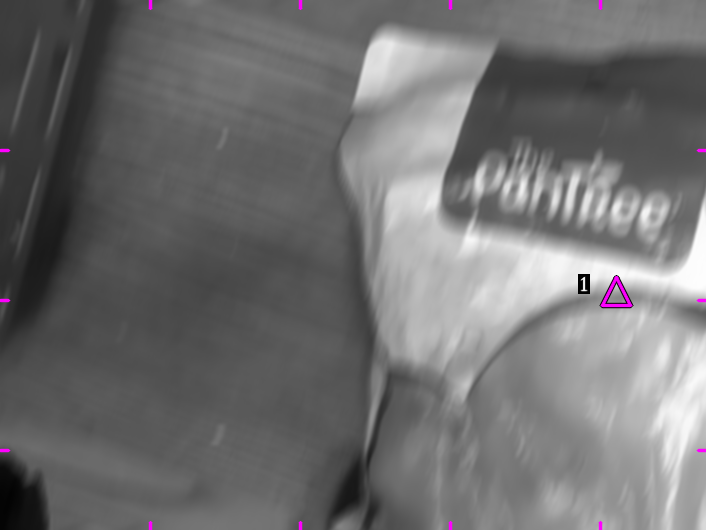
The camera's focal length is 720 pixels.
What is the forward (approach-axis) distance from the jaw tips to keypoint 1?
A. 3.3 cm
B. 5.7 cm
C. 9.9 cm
C. 9.9 cm
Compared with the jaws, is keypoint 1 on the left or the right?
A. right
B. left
A. right
